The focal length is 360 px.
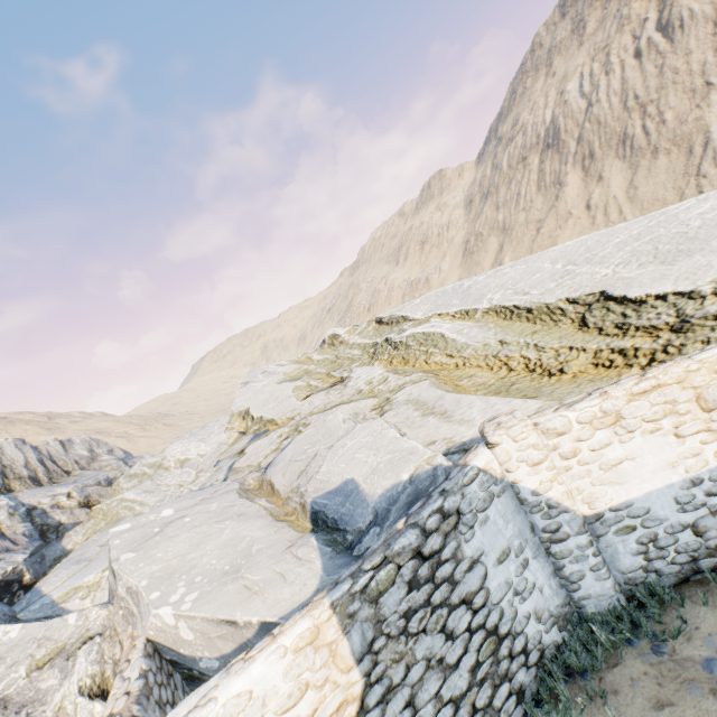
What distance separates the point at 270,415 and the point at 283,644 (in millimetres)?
9531

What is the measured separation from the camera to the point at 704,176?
27891 millimetres

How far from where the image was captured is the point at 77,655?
5.89m

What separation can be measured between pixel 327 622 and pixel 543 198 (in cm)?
5340

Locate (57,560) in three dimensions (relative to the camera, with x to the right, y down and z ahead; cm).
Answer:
(-1123, 755, 1338)

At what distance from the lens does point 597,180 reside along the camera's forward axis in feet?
125

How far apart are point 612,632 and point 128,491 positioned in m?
16.1

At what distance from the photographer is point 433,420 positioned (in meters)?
8.20

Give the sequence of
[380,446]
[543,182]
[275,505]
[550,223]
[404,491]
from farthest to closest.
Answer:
[543,182] > [550,223] > [275,505] > [380,446] > [404,491]

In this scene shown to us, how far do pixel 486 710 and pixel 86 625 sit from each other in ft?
21.9

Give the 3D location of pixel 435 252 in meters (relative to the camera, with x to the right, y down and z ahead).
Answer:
(15.53, -21.43, 72.56)

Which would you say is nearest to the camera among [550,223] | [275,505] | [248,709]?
[248,709]

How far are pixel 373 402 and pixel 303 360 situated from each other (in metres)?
6.89

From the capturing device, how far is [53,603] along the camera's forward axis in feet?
29.6

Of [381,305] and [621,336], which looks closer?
[621,336]

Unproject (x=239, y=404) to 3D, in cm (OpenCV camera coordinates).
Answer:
(-517, 201, 1552)

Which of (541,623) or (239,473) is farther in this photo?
(239,473)

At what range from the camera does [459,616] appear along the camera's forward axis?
4637 millimetres

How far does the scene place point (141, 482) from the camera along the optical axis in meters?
15.1

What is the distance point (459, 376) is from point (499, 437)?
4973 millimetres

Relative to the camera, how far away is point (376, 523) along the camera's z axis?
567 centimetres

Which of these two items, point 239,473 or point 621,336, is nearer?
point 621,336

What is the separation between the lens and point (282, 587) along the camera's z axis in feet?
17.1
